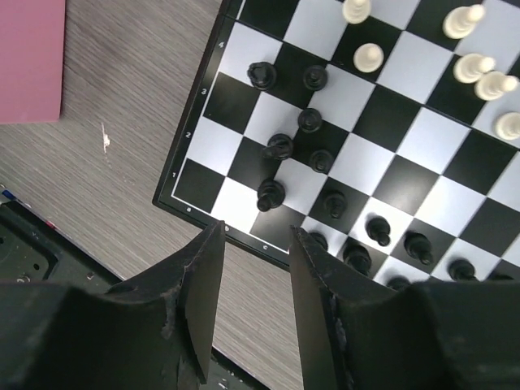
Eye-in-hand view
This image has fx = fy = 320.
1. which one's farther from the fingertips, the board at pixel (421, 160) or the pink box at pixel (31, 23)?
the pink box
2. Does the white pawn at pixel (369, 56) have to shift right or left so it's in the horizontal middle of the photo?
left
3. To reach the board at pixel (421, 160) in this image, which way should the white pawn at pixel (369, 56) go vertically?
down
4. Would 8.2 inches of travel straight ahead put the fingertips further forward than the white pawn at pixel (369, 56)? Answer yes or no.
yes
